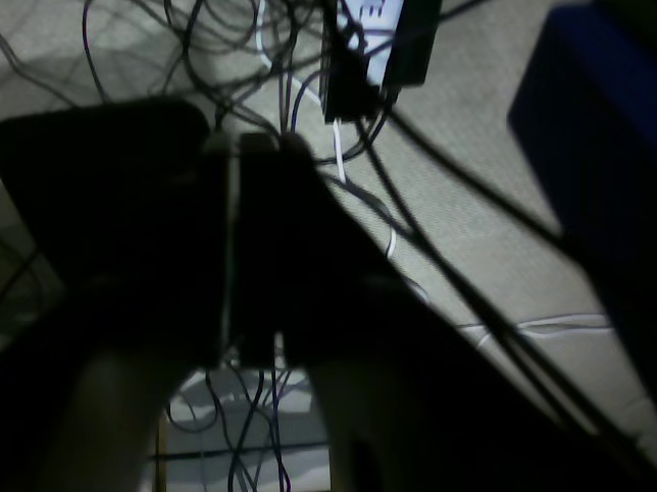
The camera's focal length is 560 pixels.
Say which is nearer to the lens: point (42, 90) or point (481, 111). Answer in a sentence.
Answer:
Point (42, 90) is closer.
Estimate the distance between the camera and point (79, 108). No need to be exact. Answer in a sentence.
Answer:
The depth is 72 centimetres.
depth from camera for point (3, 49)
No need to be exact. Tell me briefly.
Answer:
Estimated at 65 centimetres.
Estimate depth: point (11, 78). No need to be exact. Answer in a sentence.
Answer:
It's about 68 centimetres away.
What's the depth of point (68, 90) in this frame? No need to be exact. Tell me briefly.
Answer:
About 70 centimetres.
